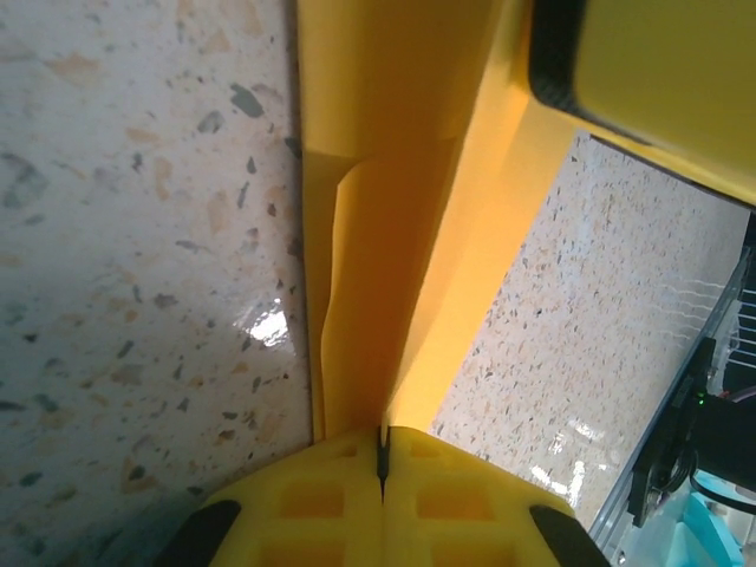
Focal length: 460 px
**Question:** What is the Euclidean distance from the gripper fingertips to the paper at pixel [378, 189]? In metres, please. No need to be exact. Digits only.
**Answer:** 0.05

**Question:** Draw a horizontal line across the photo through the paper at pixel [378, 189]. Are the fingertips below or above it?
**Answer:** below

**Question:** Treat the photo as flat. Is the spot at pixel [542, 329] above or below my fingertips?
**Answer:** above

